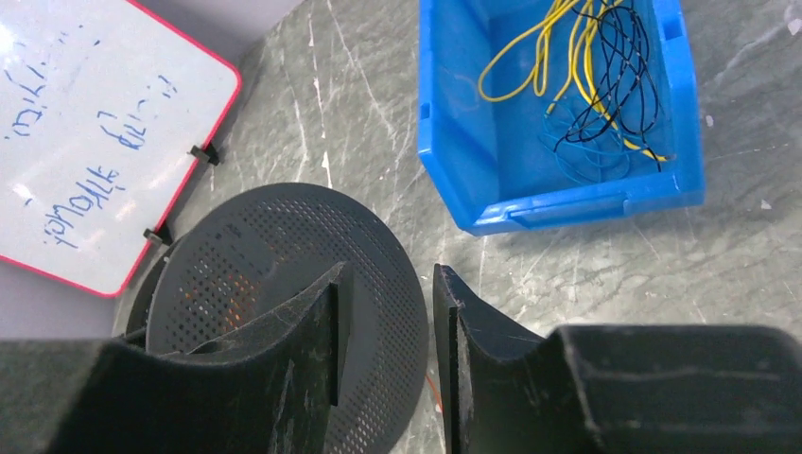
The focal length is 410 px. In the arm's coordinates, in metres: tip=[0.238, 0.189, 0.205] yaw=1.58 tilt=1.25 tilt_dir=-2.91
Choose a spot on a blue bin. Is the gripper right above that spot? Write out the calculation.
Blue bin: pixel (499, 161)
Going straight down, the gripper lands at: (547, 319)
Error right in the image ≈ -0.026 m
Error up in the image ≈ 0.135 m
Image right, in the arm's axes = (cos(yaw), sin(yaw)) = (cos(1.58), sin(1.58)) = (-0.009, 1.000)
Image up, in the arm's axes = (-sin(yaw), cos(yaw)) = (-1.000, -0.009)
Move = error right · image right + error up · image up = -0.026 · (-0.009, 1.000) + 0.135 · (-1.000, -0.009) = (-0.135, -0.027) m
Target = tip + move = (0.238, 0.189) + (-0.135, -0.027) = (0.103, 0.162) m
Length of the move = √((-0.135)² + (-0.027)²) = 0.138 m
Lined up (within 0.02 m)? 0.138 ≥ 0.02, so no
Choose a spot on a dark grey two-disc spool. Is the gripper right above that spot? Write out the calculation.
Dark grey two-disc spool: pixel (290, 227)
Going straight down, the gripper lands at: (547, 319)
Error right in the image ≈ -0.118 m
Error up in the image ≈ 0.052 m
Image right, in the arm's axes = (cos(yaw), sin(yaw)) = (cos(1.58), sin(1.58)) = (-0.009, 1.000)
Image up, in the arm's axes = (-sin(yaw), cos(yaw)) = (-1.000, -0.009)
Move = error right · image right + error up · image up = -0.118 · (-0.009, 1.000) + 0.052 · (-1.000, -0.009) = (-0.051, -0.118) m
Target = tip + move = (0.238, 0.189) + (-0.051, -0.118) = (0.187, 0.071) m
Length of the move = √((-0.051)² + (-0.118)²) = 0.129 m
Lined up (within 0.02 m)? 0.129 ≥ 0.02, so no
